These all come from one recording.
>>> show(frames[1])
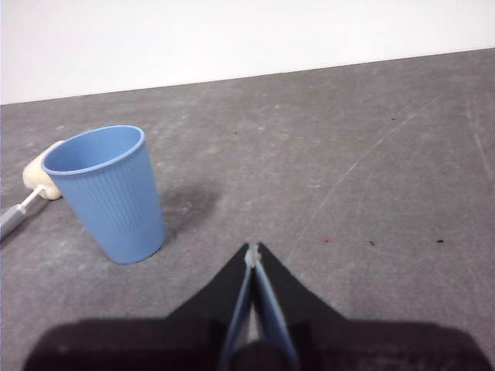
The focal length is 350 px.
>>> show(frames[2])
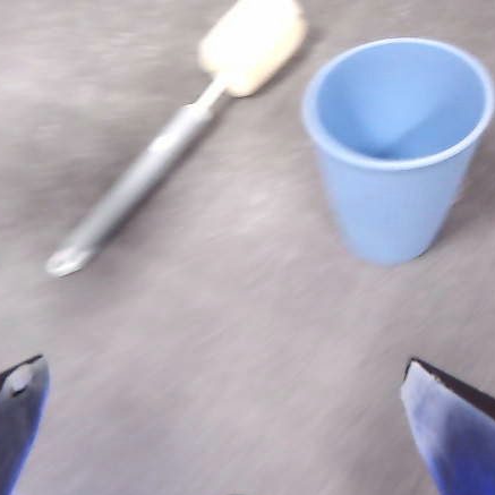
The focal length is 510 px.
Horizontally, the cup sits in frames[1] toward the left.
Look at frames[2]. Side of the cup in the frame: right.
